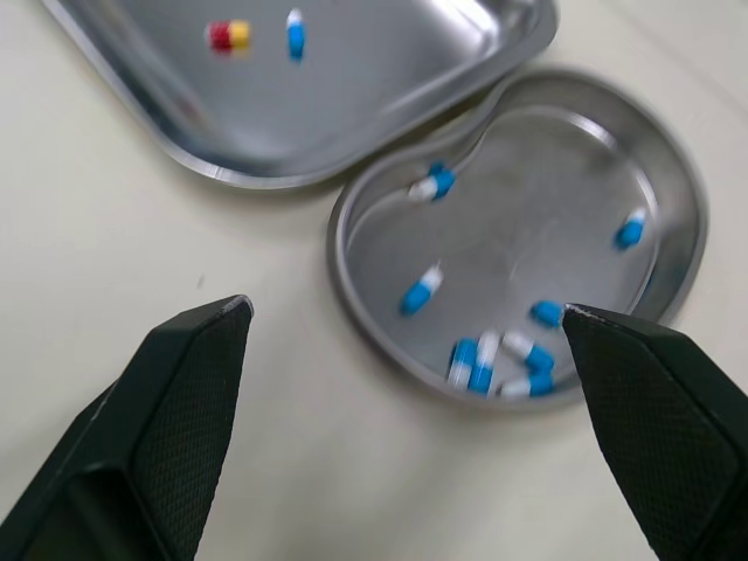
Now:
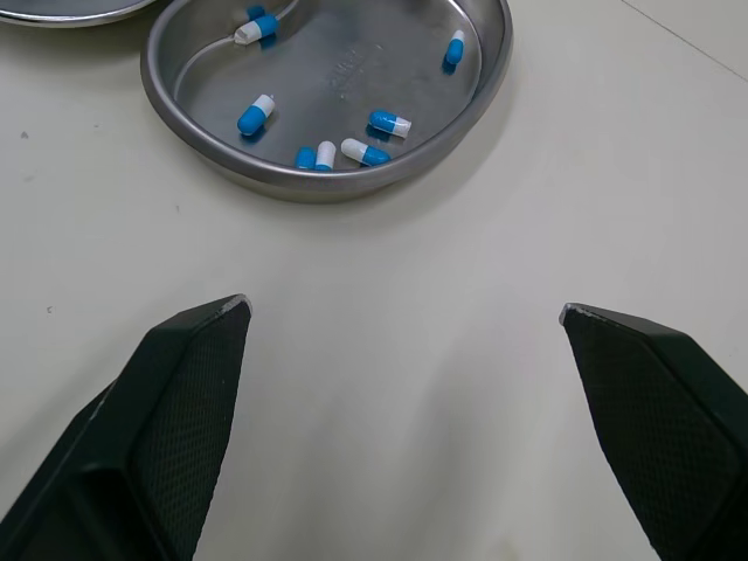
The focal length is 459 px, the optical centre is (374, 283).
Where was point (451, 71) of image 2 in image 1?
[625, 255]
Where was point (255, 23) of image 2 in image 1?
[433, 181]
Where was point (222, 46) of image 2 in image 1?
[396, 201]
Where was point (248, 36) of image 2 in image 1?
[424, 195]
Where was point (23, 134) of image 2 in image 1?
[199, 287]
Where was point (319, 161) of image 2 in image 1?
[480, 360]
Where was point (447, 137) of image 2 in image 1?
hidden
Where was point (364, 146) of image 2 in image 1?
[529, 344]
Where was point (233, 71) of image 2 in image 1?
[402, 229]
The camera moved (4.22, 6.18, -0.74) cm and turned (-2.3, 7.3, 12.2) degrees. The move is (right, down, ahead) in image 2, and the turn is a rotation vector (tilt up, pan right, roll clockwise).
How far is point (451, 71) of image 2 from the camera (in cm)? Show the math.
Same point in image 1: (625, 255)
Lens distortion: small
Without the rotation = (625, 255) rotated by (2.3, -7.3, -12.2) degrees = (542, 195)
Shift in y = 195 - 71 = 124 px
Pixels from centre = 195 - 283 = -88 px
Depth = (focal length * move down - pixels from centre * move ahead) / shift = (459 * 6.18 - (-88) * (-0.74)) / 124 = (2836.62 - 65.12) / 124 = 2771.5 / 124 = 22.4 cm
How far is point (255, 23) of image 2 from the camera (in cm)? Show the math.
Same point in image 1: (433, 181)
Lens distortion: small
Without the rotation = (433, 181) rotated by (2.3, -7.3, -12.2) degrees = (350, 158)
Shift in y = 158 - 23 = 135 px
Pixels from centre = 158 - 283 = -125 px
Depth = (focal length * move down - pixels from centre * move ahead) / shift = (459 * 6.18 - (-125) * (-0.74)) / 135 = (2836.62 - 92.5) / 135 = 2744.12 / 135 = 20.3 cm
